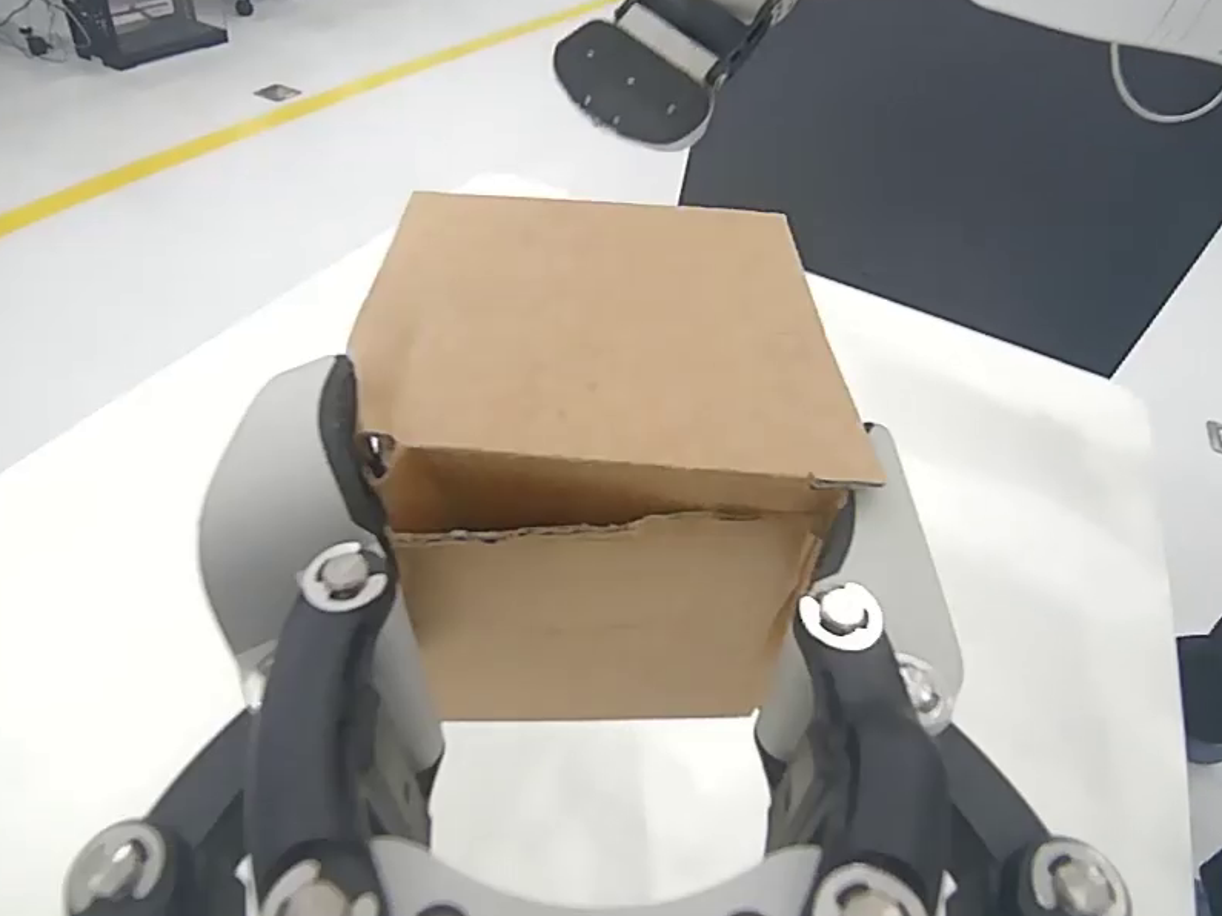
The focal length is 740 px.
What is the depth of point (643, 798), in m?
0.301
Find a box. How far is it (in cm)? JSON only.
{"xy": [612, 408], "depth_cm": 11.1}
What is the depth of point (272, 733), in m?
0.074
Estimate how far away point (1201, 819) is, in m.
1.018
